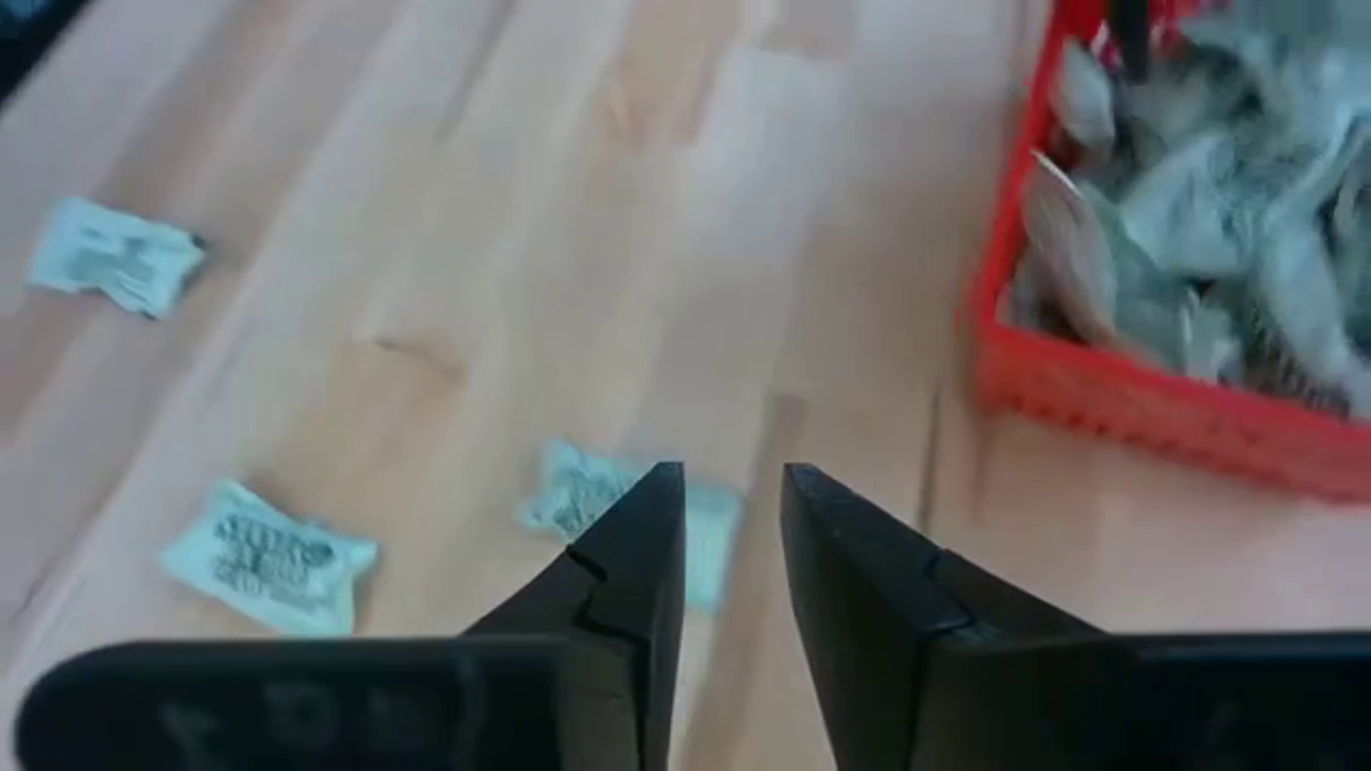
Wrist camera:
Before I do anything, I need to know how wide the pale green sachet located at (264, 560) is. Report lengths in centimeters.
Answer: 2.6 cm
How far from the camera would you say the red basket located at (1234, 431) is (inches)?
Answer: 5.5 in
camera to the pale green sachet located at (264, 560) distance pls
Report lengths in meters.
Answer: 0.179 m
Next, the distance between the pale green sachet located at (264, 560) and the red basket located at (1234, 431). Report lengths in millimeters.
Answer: 226 mm
